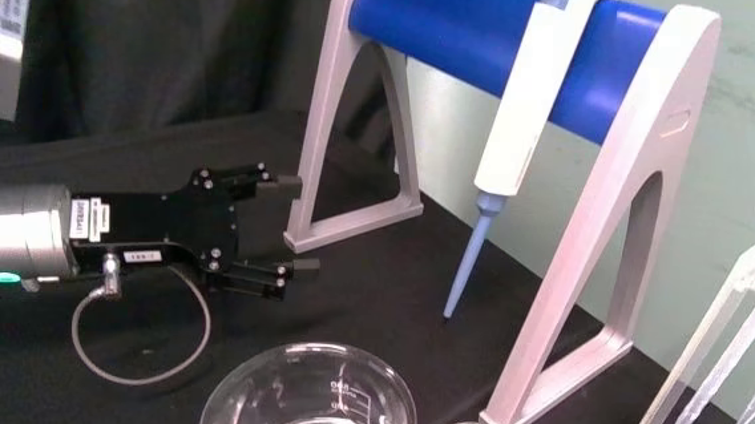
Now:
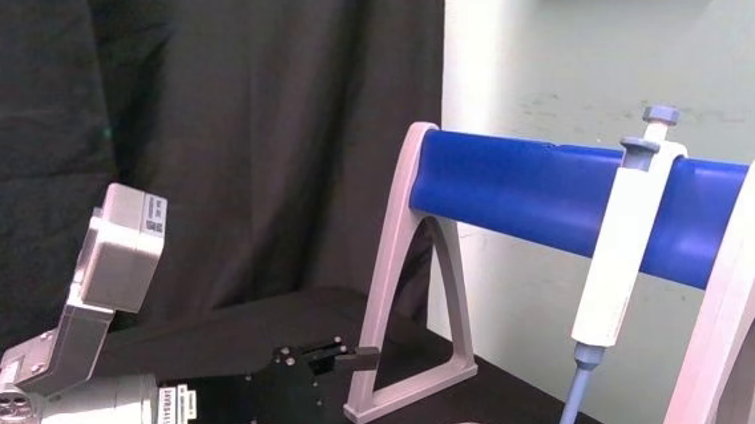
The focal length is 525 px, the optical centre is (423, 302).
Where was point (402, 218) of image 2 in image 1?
[340, 39]
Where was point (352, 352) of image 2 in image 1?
[275, 180]
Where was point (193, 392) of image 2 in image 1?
[106, 207]
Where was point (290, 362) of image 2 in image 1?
[208, 185]
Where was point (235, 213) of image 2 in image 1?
[183, 17]
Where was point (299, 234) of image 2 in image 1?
[257, 49]
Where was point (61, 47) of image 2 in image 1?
out of view
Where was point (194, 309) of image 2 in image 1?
[146, 123]
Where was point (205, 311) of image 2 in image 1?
[158, 127]
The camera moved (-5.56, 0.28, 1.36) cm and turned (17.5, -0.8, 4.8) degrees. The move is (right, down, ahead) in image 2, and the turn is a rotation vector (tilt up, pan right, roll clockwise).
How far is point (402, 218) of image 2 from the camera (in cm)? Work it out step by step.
Match in image 1: (340, 39)
Lens distortion: small
Corrected for the turn = (340, 39) rotated by (-17.5, 0.8, -4.8) degrees = (342, 225)
Shift in x = 342 - 402 = -60 px
Pixels from centre = 342 - 423 = -81 px
Depth = (focal length × move right - pixels from centre × move ahead) / shift = (525 × (-5.56) - (-81) × 1.36) / (-60) = (-2919 - (-110.16)) / (-60) = -2808.84 / (-60) = 46.8 cm
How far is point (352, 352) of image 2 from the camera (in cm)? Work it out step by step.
Match in image 1: (275, 180)
Lens distortion: small
Corrected for the turn = (275, 180) rotated by (-17.5, 0.8, -4.8) degrees = (283, 355)
Shift in x = 283 - 352 = -69 px
Pixels from centre = 283 - 423 = -140 px
Depth = (focal length × move right - pixels from centre × move ahead) / shift = (525 × (-5.56) - (-140) × 1.36) / (-69) = (-2919 - (-190.4)) / (-69) = -2728.6 / (-69) = 39.5 cm
